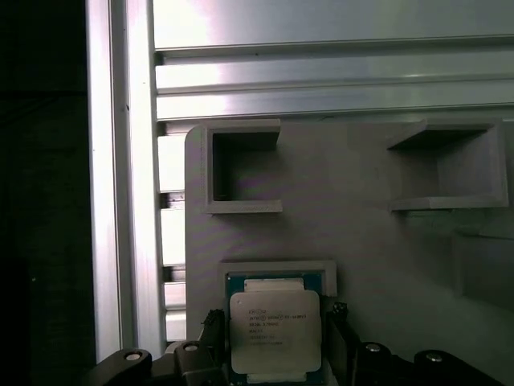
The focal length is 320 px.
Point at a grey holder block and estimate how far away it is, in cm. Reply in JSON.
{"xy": [458, 157], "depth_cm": 15.1}
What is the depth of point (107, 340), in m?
0.168
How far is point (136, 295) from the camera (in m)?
0.172
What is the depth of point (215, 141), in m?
0.138
